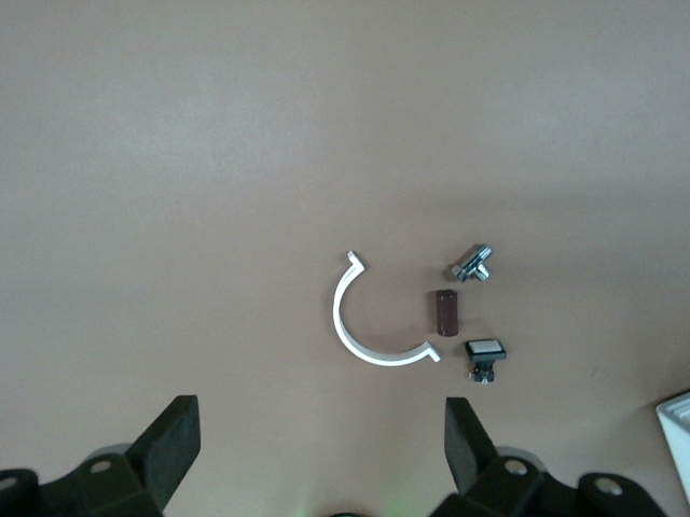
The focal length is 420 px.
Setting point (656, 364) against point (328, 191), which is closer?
point (328, 191)

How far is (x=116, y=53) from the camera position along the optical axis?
51.6cm

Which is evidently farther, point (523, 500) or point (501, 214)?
point (501, 214)

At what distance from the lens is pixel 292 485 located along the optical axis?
66.8 cm

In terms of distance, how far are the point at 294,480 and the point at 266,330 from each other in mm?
262

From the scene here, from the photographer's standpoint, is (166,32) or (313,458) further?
(313,458)

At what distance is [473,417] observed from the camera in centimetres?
13.7

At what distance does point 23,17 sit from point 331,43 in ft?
1.229

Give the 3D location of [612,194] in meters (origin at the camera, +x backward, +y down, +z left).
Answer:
(-0.562, -0.093, -0.359)

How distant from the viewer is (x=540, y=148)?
54.7cm

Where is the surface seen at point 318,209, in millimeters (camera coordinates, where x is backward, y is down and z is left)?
(-565, -72, 40)

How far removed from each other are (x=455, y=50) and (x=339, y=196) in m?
0.234

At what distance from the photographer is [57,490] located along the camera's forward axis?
10.8cm

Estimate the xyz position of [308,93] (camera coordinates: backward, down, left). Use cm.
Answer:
(-52.9, -21.6, 5.0)

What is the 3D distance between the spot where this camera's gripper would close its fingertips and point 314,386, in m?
0.480

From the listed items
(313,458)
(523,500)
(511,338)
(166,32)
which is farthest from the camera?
(313,458)

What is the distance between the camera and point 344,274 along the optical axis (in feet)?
1.921

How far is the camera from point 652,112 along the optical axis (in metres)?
0.537

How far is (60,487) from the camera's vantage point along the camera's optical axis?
11.0cm

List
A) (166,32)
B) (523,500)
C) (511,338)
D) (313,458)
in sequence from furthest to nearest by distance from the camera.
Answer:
(313,458)
(511,338)
(166,32)
(523,500)

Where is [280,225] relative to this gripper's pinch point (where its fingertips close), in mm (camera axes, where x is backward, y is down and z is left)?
(-405, -113, 82)

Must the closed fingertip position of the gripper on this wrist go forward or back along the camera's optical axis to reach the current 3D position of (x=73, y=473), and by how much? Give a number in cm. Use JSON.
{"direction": "back", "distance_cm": 4.7}

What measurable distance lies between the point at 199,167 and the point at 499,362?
0.507 metres

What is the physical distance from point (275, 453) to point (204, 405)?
0.444 ft

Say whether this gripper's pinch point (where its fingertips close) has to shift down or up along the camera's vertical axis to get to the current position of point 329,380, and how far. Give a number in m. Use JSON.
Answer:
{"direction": "down", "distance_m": 0.114}

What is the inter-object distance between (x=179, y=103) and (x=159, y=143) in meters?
0.058

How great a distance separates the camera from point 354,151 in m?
0.547
